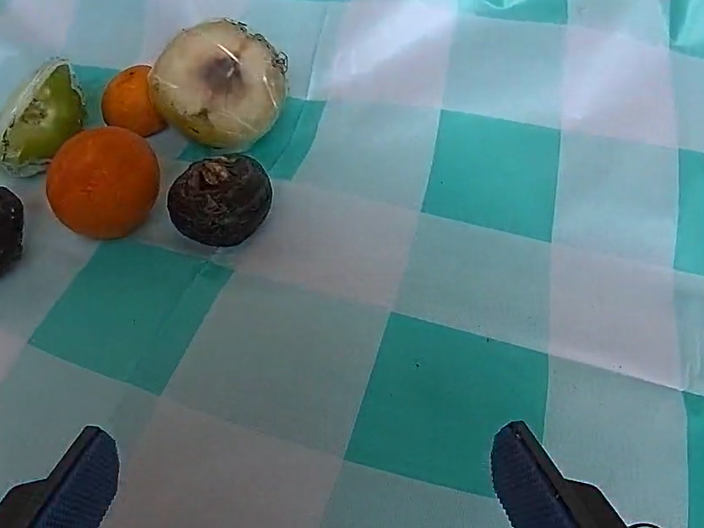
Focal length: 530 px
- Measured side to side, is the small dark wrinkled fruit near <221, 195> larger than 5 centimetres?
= No
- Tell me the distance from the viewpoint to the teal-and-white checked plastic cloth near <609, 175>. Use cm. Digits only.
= 19.7
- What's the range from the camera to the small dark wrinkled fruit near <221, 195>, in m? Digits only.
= 0.186
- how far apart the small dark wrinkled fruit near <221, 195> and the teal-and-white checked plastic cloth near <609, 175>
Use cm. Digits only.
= 16.3
